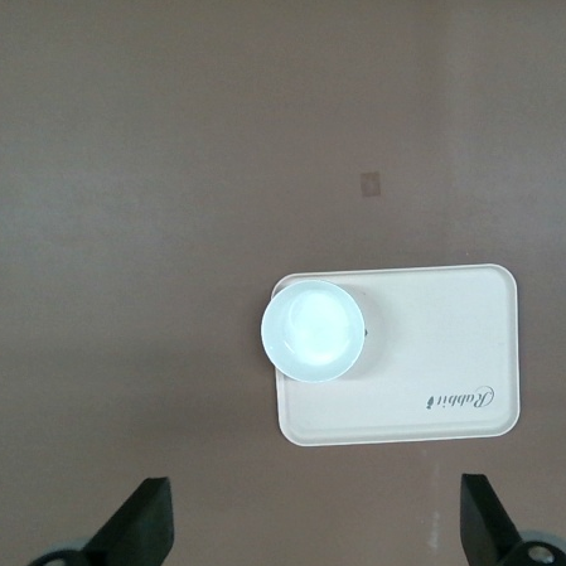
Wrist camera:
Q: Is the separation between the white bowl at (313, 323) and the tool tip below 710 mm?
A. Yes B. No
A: A
